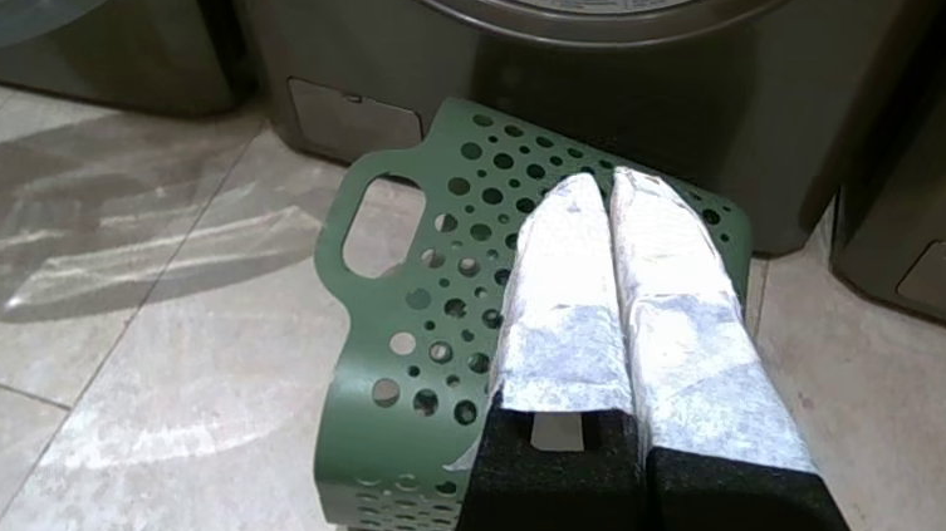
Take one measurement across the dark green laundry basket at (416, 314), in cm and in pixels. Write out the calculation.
Physical span ≈ 38.5 cm
Edge pixels: (325, 514), (508, 115)
Apparent span = √((508 − 325)² + (514 − 115)²) = 439 px
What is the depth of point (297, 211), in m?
1.005
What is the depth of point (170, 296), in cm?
92.5
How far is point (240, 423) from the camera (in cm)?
84.8
